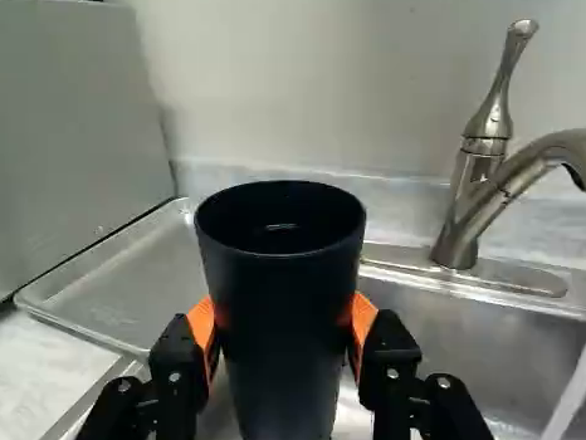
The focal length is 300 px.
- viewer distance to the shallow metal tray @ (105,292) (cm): 37.8
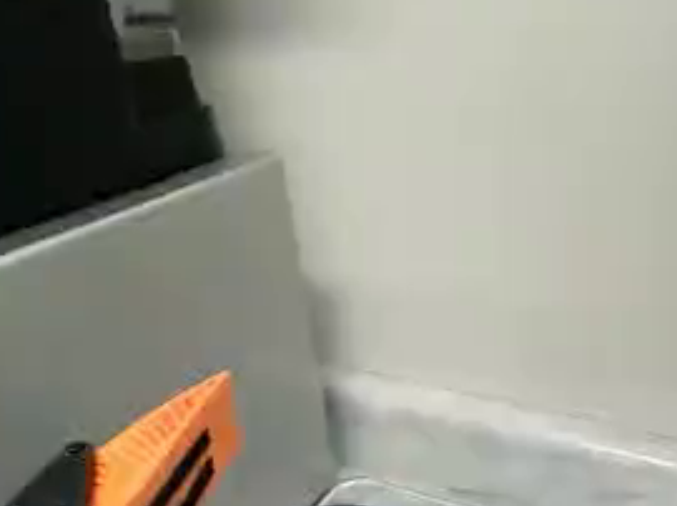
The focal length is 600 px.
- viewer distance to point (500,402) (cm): 49.7
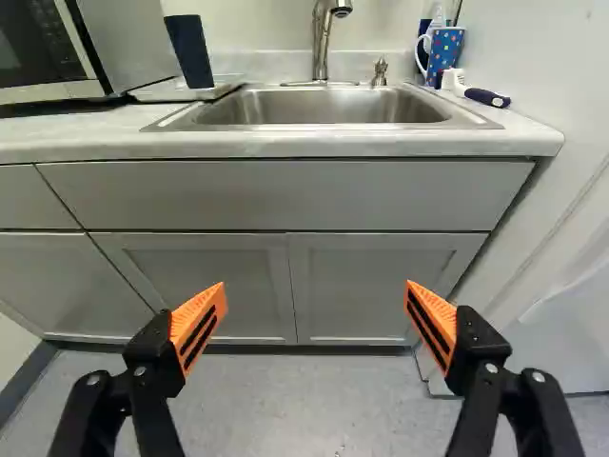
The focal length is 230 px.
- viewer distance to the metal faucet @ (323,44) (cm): 74.1
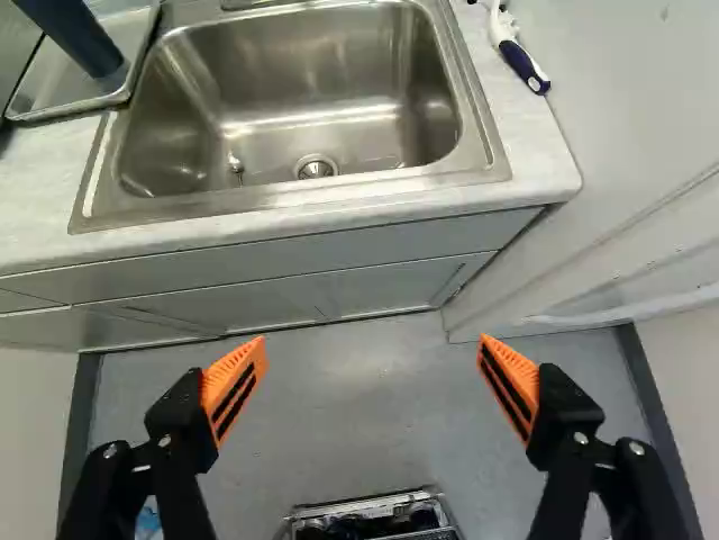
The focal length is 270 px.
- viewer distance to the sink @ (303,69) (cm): 59.7
